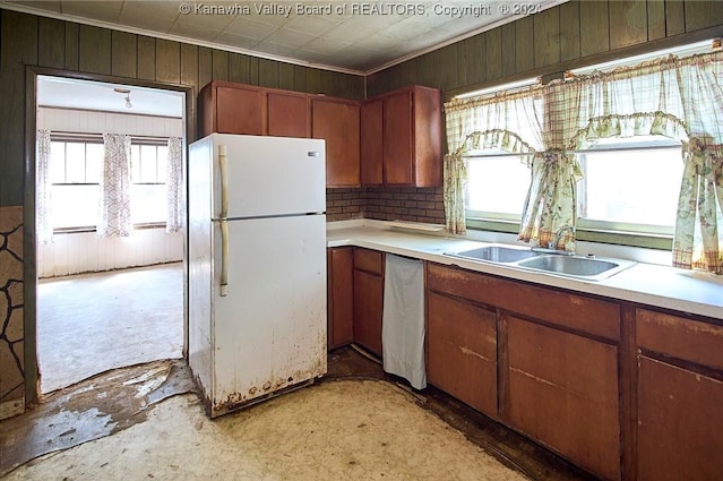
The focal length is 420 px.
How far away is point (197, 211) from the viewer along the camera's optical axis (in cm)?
268

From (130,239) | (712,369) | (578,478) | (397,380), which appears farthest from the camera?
(130,239)

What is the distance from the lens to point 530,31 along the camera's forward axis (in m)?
2.68

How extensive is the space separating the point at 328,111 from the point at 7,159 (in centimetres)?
217

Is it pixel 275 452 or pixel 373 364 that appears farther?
pixel 373 364

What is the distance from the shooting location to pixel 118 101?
5.57 m

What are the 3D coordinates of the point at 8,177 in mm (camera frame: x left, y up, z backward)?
(2086, 375, -2508)

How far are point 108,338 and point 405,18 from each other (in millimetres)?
3534

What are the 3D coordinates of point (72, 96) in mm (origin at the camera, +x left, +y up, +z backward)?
(3624, 1806, -5334)

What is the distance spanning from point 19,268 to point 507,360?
287 cm

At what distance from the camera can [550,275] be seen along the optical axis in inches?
76.6

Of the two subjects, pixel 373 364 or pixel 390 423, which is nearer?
pixel 390 423

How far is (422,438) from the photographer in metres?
2.23

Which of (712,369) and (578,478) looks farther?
(578,478)

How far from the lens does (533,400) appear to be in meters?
2.09

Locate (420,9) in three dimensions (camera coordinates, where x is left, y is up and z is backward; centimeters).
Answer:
(-36, 143, -263)

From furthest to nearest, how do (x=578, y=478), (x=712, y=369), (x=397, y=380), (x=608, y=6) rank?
(x=397, y=380) > (x=608, y=6) > (x=578, y=478) > (x=712, y=369)

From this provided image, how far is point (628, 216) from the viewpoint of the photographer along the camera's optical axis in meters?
2.36

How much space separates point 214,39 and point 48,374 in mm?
2664

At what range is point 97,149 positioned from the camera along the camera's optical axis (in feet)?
21.0

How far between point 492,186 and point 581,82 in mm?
905

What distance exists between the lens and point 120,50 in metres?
2.84

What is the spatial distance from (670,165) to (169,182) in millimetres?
6656
